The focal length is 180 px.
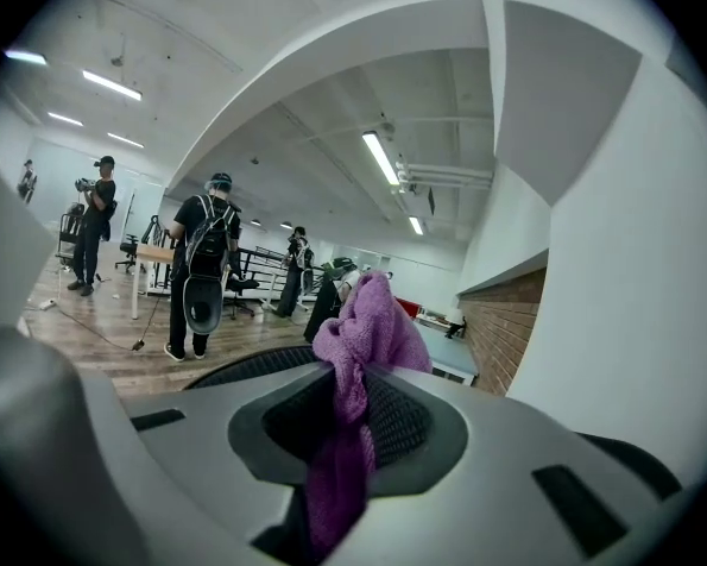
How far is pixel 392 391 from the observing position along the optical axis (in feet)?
0.255

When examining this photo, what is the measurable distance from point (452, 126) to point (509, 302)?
2.142 metres

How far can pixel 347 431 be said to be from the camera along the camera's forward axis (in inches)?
3.76

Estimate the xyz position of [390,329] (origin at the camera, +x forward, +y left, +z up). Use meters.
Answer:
(0.115, -0.024, -0.031)

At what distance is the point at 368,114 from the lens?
1.890 meters

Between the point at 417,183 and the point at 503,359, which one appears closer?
the point at 503,359

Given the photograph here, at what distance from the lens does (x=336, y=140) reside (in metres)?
2.566

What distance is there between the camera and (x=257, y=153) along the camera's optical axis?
308.7 centimetres

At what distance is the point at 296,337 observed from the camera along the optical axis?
108.28 inches

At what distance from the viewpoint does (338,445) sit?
0.093 m

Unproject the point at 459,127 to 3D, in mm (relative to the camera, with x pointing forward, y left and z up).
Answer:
(1523, -1255, 1820)

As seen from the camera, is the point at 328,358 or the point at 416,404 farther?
the point at 328,358

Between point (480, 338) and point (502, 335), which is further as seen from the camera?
point (480, 338)

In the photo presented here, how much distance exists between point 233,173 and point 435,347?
19.491 feet

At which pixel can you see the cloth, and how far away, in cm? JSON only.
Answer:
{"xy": [370, 325], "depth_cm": 11.1}

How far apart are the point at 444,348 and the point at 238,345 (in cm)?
237.8

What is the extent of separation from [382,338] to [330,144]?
11.837ft

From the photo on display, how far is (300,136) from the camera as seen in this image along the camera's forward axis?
2.539 meters
